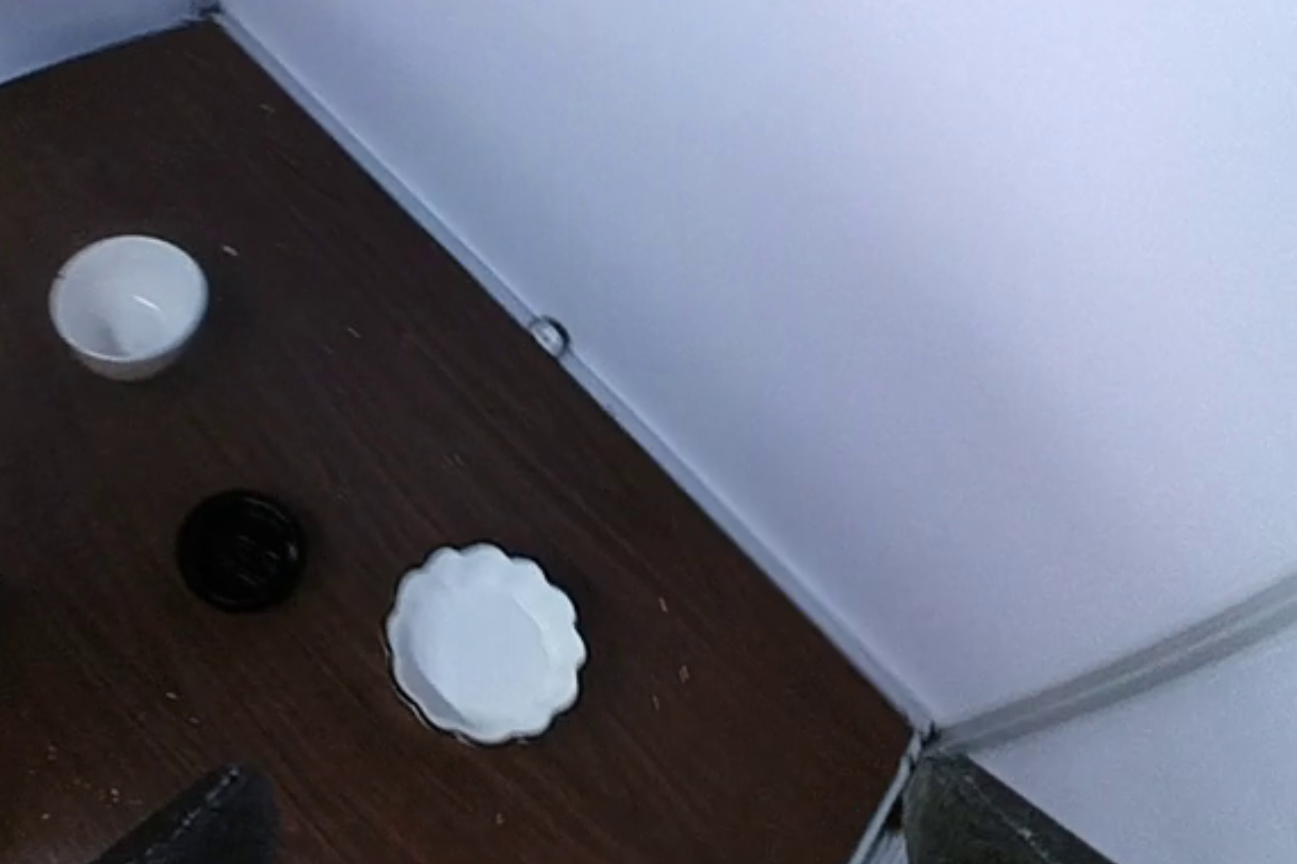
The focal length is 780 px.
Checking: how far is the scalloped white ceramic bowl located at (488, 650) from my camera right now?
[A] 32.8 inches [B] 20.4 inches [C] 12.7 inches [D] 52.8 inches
B
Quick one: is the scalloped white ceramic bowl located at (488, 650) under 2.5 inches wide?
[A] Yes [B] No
B
